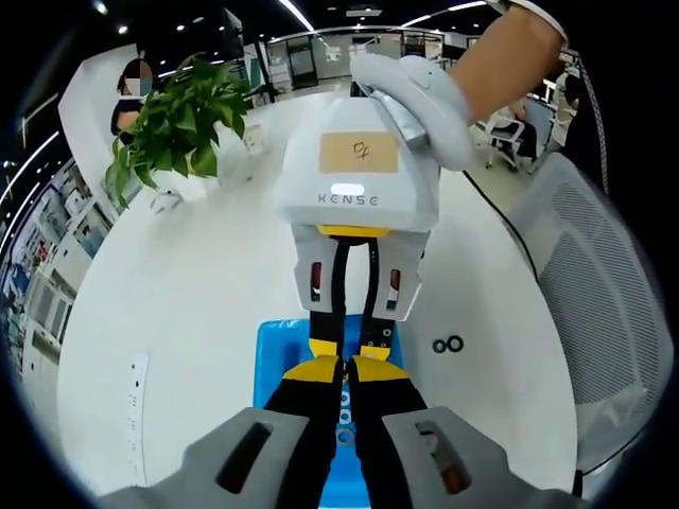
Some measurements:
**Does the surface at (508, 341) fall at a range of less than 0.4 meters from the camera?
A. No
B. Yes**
B.

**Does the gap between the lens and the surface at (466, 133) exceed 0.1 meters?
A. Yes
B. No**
B.

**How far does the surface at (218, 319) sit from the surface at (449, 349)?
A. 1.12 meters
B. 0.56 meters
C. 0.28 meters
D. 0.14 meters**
C.

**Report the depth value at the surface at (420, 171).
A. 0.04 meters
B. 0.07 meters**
B.

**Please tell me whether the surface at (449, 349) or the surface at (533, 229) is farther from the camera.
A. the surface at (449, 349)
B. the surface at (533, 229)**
B.

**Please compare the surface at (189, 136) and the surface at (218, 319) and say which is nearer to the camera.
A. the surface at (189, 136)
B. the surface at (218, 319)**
B.

